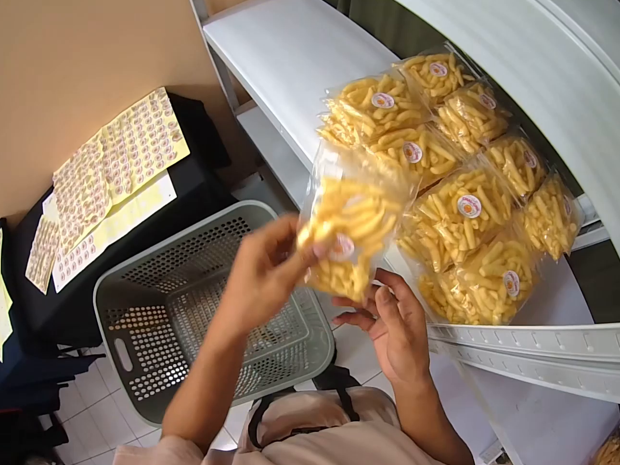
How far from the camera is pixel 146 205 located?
0.65 m

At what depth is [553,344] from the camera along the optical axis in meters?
0.15

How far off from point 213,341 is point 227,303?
0.04 m

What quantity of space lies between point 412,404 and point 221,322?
24.2 cm

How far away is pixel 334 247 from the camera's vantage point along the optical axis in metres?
0.28

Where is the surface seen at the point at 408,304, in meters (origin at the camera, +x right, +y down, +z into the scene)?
(0.109, 0.081, 0.310)

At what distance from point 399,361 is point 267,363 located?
0.69 metres

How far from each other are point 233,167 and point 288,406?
111.9 centimetres

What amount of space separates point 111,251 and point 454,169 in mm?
763

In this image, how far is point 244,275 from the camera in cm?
26.2

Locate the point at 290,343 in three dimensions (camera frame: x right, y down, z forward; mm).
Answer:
(-66, 361, 922)

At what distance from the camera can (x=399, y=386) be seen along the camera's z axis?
0.992 feet

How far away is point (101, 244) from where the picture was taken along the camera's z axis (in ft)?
2.09

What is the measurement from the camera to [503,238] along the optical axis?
0.31 meters

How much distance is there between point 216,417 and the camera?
301 millimetres

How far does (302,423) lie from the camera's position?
434 mm

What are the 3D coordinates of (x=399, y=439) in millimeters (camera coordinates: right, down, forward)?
(105, 254, 286)
